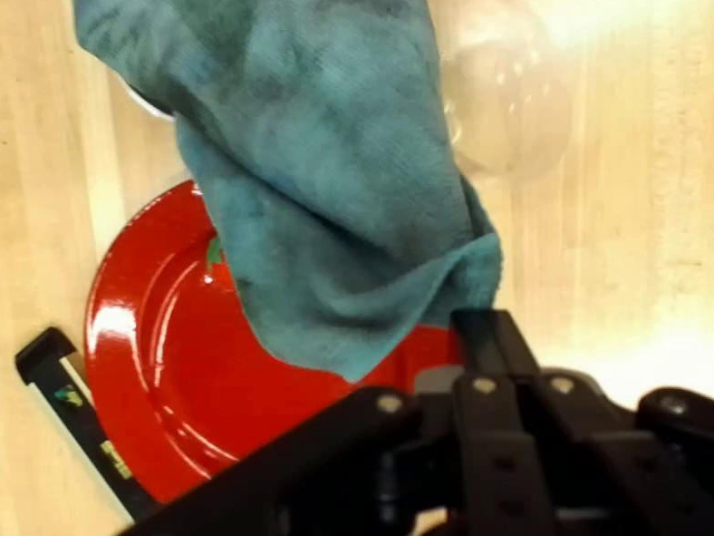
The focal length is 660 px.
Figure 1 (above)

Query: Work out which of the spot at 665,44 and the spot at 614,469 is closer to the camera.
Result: The spot at 614,469
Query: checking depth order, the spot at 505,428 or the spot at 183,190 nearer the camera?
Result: The spot at 505,428
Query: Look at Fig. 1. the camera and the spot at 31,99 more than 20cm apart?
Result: Yes
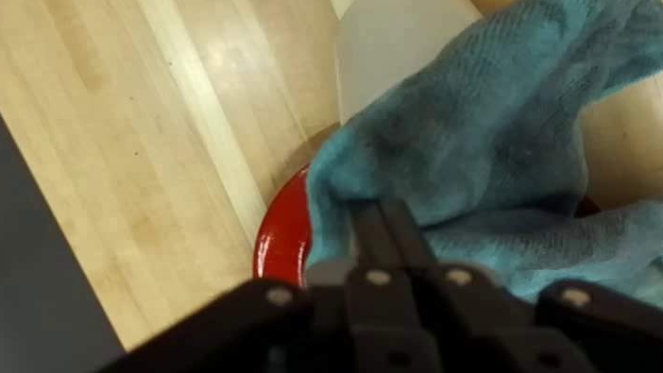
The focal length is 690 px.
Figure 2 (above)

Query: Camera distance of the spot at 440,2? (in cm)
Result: 39.6cm
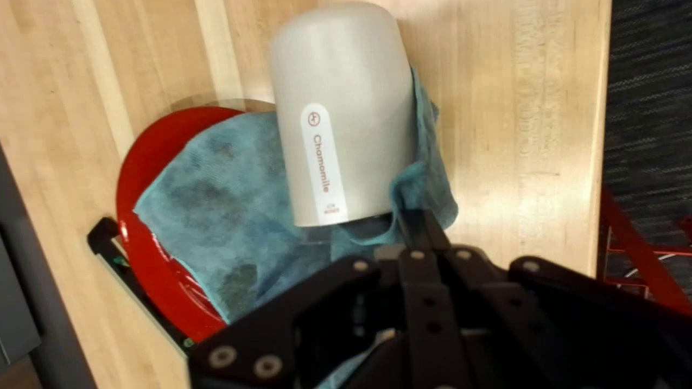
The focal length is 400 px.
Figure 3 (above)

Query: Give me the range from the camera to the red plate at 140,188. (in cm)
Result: 37.8cm
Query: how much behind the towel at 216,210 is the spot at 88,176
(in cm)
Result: 7.3cm
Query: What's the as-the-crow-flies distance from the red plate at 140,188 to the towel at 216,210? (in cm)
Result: 8.4cm
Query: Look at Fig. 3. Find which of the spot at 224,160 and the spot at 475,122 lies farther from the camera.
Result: The spot at 224,160
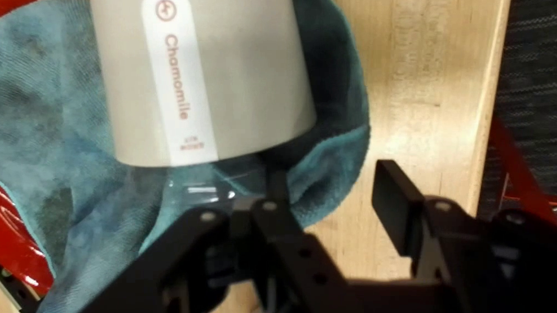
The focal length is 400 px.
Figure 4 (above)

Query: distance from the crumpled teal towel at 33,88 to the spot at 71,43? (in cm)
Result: 6.5cm
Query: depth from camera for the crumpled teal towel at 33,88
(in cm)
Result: 27.3cm
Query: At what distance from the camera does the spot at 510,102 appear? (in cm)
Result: 119.4cm
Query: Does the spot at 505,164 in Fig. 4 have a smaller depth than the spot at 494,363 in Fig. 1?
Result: No
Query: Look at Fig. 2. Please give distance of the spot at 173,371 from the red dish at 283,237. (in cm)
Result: 40.3cm
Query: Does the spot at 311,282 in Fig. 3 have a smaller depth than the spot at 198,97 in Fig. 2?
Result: Yes
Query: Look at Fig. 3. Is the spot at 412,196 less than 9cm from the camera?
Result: No
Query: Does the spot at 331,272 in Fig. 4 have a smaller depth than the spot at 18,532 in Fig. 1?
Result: Yes
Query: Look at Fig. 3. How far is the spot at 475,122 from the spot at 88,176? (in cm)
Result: 40.1cm
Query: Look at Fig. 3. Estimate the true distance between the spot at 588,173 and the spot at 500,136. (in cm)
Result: 6.3cm
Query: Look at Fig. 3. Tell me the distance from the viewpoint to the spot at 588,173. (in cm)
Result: 27.3cm
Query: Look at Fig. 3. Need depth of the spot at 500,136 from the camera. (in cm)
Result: 28.3cm
